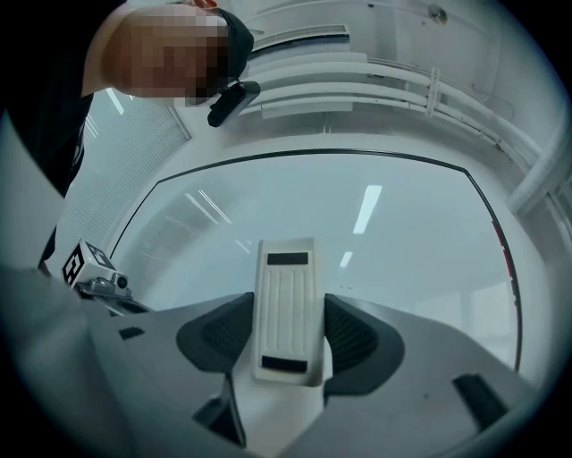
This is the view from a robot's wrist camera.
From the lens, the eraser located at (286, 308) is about 8.4 centimetres away.
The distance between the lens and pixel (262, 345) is 7.5 centimetres.
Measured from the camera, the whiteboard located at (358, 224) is 17.9 centimetres away.
